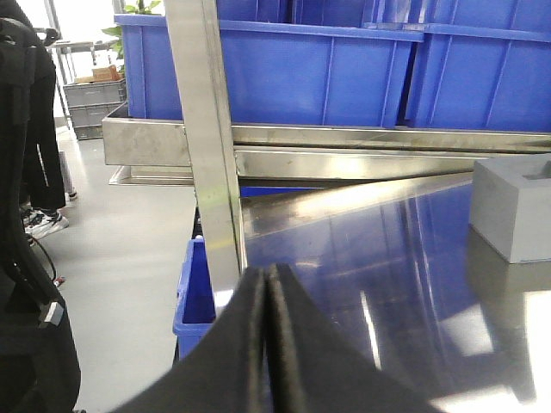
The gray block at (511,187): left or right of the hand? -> Right
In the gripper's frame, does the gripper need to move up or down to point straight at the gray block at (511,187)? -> Down
